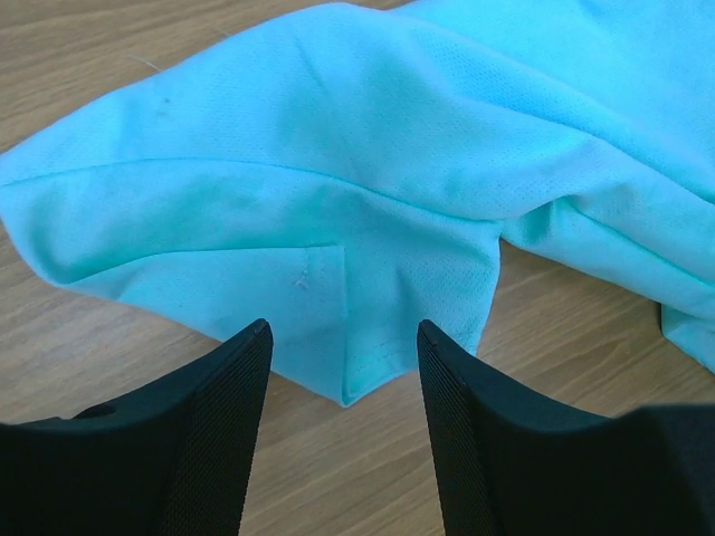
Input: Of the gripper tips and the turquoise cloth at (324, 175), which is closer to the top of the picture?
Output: the turquoise cloth at (324, 175)
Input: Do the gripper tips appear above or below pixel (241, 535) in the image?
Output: above
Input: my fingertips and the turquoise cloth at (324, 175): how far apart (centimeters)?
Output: 5.7
